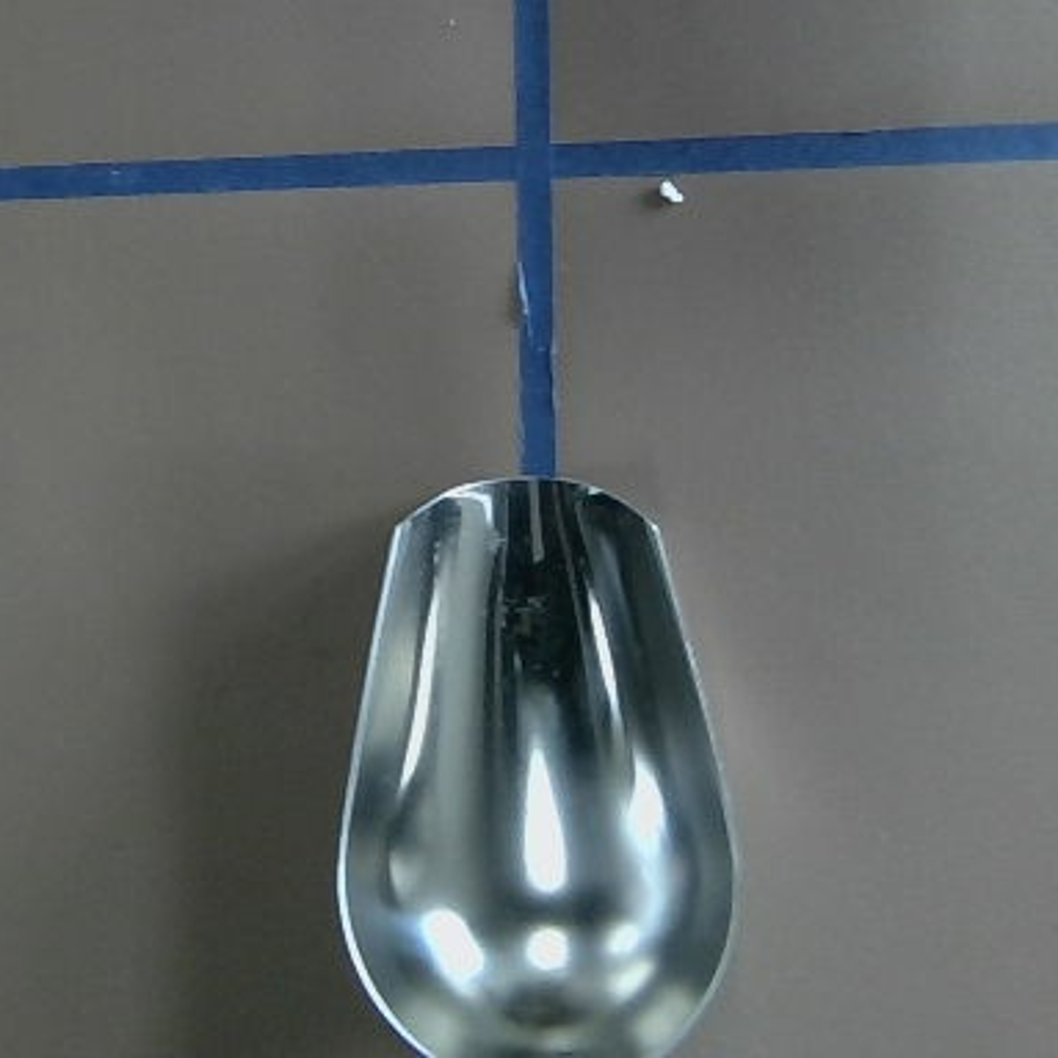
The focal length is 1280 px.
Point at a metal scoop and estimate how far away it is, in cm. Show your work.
Position in the image: (537, 863)
Edges: (352, 767), (716, 767)
Size in the image = 716 - 352 = 364 px
True size: about 9.3 cm
Depth = focal length * true size / size in the image = 1280 * 9.3 / 364 = 32.7 cm
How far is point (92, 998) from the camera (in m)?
0.364
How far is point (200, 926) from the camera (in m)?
0.362
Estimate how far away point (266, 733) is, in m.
0.363
